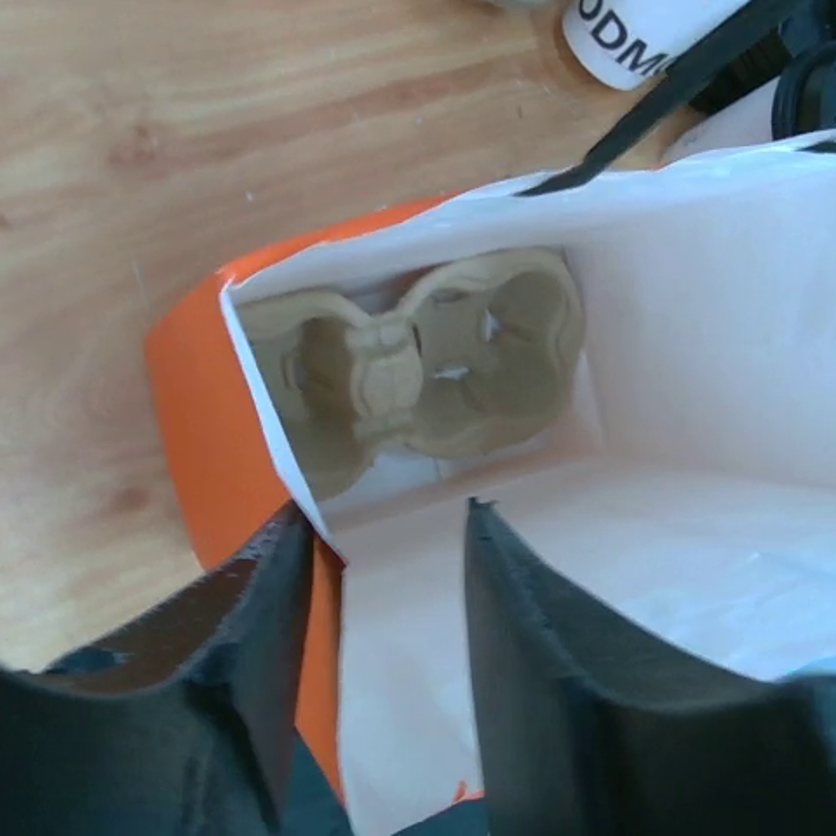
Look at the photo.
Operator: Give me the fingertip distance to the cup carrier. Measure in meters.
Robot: 0.246
